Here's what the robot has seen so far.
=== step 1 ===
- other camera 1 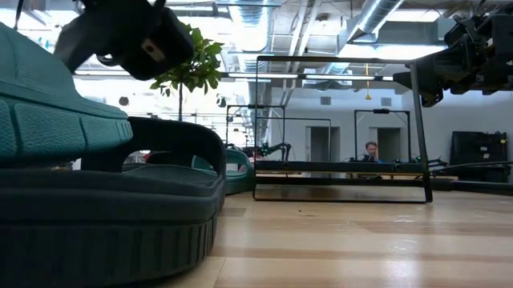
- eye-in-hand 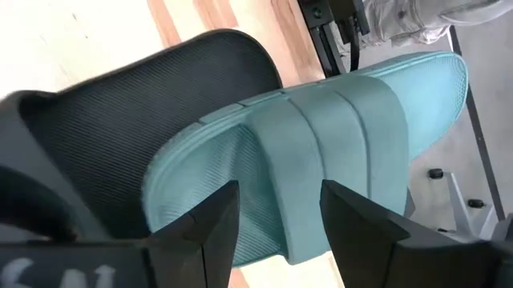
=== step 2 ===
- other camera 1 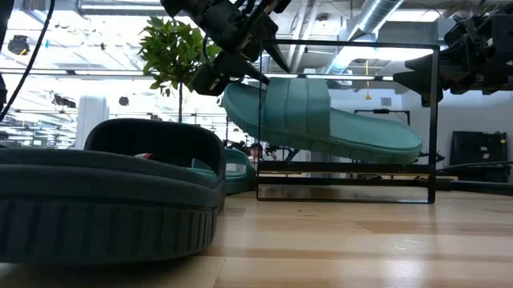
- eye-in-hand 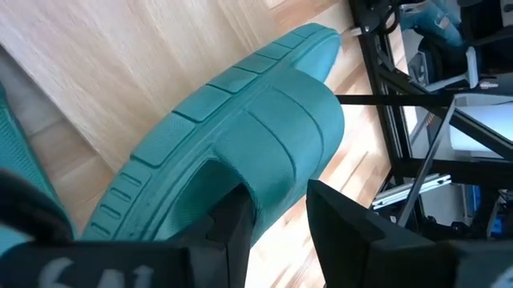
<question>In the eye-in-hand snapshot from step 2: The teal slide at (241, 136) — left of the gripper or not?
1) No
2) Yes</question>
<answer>2</answer>
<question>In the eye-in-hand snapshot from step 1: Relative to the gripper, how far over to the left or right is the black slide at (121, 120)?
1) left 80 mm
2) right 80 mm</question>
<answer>1</answer>
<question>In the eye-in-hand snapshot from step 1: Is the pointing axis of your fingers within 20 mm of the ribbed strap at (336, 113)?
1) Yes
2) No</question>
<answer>2</answer>
